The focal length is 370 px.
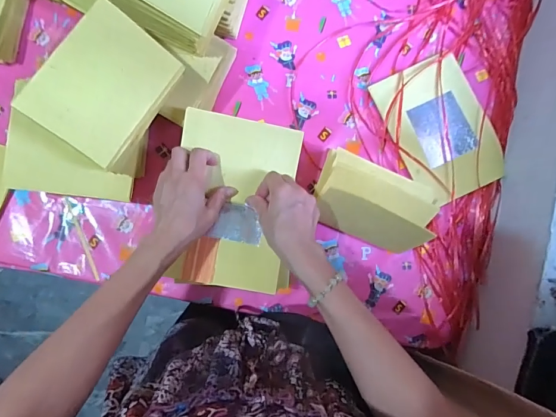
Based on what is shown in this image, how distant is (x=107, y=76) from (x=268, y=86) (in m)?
0.258

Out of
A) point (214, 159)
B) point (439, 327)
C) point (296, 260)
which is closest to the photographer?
point (296, 260)

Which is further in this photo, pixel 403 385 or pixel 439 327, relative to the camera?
pixel 439 327

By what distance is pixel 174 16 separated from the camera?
456 millimetres

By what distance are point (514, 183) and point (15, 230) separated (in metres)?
0.786

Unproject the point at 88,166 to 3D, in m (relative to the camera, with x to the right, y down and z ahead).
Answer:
(-0.260, -0.058, 0.513)

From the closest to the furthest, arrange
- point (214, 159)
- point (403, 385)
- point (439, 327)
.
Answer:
point (403, 385) → point (214, 159) → point (439, 327)

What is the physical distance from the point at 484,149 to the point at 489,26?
225 mm

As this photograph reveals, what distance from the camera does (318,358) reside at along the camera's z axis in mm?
460

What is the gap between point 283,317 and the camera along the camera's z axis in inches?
19.48

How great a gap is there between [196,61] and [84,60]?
15.1 cm

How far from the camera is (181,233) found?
1.435 ft

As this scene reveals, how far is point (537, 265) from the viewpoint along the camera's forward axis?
0.529m

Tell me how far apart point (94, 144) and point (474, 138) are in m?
0.584

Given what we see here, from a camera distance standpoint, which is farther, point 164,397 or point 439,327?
point 439,327

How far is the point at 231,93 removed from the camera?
612 millimetres

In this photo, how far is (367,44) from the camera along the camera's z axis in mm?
637

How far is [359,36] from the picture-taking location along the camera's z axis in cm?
63.4

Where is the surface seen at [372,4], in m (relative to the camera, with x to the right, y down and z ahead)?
(0.164, -0.352, 0.644)

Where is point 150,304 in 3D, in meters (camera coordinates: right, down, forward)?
(-0.458, 0.343, 1.337)

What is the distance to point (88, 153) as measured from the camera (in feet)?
1.464

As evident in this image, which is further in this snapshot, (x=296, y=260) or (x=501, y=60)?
(x=501, y=60)

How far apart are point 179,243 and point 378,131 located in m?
0.381
